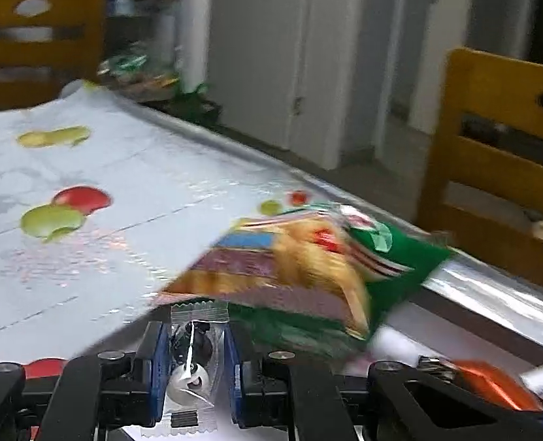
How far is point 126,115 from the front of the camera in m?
0.585

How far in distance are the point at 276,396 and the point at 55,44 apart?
1.304m

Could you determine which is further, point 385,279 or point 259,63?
point 259,63

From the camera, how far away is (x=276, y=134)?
277.8 cm

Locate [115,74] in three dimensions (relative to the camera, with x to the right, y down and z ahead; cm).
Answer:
(-43.6, -41.8, 130.6)

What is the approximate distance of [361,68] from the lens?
2.487m

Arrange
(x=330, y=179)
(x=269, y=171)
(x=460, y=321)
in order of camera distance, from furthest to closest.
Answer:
(x=330, y=179), (x=269, y=171), (x=460, y=321)

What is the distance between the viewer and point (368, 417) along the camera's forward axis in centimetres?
9.2

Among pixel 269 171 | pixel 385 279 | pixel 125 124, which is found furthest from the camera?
pixel 125 124

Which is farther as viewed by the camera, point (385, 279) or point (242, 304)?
point (385, 279)

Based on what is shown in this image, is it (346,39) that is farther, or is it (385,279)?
(346,39)

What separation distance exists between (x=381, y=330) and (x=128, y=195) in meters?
0.253

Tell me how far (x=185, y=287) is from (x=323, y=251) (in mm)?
75

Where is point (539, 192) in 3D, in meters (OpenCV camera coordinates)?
(0.439, -0.044, 0.713)

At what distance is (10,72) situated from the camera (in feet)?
3.965

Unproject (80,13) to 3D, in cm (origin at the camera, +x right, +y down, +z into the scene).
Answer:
(-47.4, -53.5, 111.0)

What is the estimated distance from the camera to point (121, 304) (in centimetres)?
30.3

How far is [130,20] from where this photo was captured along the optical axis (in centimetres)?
134.5

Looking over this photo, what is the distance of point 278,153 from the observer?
2.752 meters

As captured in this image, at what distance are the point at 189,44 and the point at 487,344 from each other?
1.616 metres

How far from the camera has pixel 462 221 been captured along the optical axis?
79.0 centimetres

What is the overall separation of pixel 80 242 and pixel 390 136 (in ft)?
10.285

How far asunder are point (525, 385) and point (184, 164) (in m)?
0.372
